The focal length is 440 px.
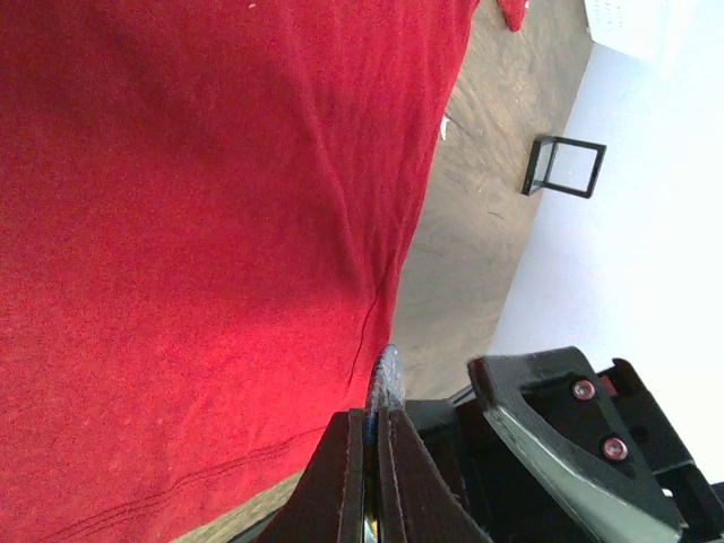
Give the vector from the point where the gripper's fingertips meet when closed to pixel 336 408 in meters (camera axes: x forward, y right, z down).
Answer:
(0.232, -0.023, 0.064)

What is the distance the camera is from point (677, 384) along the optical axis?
2.138 ft

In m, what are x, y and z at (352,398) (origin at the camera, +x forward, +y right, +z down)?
(0.342, -0.011, 0.095)

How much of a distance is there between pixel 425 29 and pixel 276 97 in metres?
0.128

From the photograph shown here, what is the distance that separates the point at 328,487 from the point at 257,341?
17.6 cm

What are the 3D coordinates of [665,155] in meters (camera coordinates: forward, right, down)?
(0.660, 0.451, -0.181)

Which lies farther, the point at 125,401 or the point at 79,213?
the point at 125,401

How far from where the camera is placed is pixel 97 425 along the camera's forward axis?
16.7 centimetres

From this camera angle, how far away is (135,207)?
0.152 metres

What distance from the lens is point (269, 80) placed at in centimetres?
18.1

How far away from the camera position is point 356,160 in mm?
250

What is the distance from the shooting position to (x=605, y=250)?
698 mm

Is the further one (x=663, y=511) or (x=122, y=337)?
(x=122, y=337)

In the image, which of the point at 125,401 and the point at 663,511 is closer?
the point at 663,511

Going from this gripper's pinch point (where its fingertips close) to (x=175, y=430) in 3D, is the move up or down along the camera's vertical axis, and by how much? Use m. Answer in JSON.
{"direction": "down", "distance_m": 0.036}

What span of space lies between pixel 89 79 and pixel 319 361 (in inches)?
7.89

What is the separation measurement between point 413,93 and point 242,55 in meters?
0.134

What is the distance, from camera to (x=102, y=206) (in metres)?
0.142

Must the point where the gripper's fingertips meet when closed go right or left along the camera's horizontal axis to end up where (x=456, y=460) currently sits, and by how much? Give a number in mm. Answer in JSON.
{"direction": "right", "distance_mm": 34}

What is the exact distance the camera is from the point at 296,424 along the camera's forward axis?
0.948 ft

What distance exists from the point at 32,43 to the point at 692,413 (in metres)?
0.818

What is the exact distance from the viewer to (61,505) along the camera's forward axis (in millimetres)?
165

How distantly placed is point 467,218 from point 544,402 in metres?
0.304

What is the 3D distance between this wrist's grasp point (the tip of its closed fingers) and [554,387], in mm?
93

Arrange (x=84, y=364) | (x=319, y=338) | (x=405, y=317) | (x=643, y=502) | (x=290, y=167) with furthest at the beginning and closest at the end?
1. (x=405, y=317)
2. (x=319, y=338)
3. (x=290, y=167)
4. (x=84, y=364)
5. (x=643, y=502)

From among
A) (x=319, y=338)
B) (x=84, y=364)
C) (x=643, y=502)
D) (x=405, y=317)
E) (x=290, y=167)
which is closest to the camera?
(x=643, y=502)

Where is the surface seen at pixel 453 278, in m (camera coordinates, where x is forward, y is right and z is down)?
(0.464, 0.090, 0.004)
